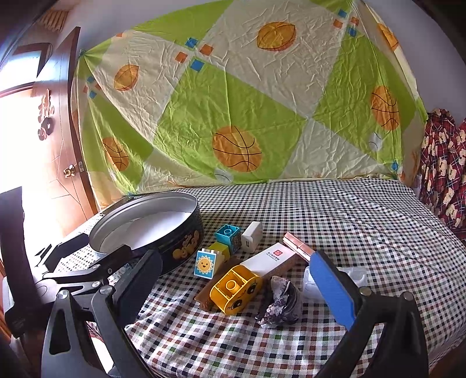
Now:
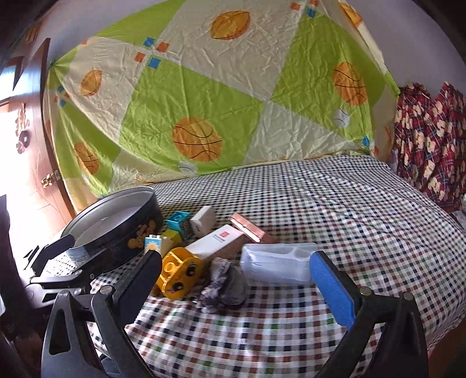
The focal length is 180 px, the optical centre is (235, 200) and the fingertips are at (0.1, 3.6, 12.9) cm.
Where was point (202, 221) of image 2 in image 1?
[253, 237]
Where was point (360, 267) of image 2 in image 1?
[391, 288]
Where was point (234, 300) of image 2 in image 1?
[294, 317]
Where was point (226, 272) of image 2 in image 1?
[286, 291]
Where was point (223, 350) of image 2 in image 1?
[281, 361]
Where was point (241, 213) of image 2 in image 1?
[285, 231]
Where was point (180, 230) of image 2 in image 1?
[230, 244]
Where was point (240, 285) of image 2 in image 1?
[300, 303]
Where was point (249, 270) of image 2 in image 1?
[304, 289]
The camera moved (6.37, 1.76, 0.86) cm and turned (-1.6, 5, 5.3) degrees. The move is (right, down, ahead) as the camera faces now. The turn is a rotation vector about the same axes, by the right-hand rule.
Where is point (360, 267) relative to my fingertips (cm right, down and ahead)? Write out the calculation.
Same point in image 1: (391, 288)
Lens distortion: too large to triangulate
Estimated depth ~ 17.2 cm
Right of the camera ~ 15.6 cm
Down from the camera ~ 8.4 cm
Offset = (right, down, depth) - fingertips = (15.6, 8.4, 17.2) - (0.1, 3.6, 12.9) = (15.5, 4.8, 4.3) cm
Between the fingers? no
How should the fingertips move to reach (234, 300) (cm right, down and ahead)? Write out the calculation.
Same point in image 1: (294, 317)
Lens distortion: too large to triangulate
Estimated depth ~ 16.3 cm
Right of the camera ~ -0.1 cm
Down from the camera ~ 10.3 cm
Offset = (right, down, depth) - fingertips = (-0.1, 10.3, 16.3) - (0.1, 3.6, 12.9) = (-0.2, 6.7, 3.4) cm
Between the fingers? no
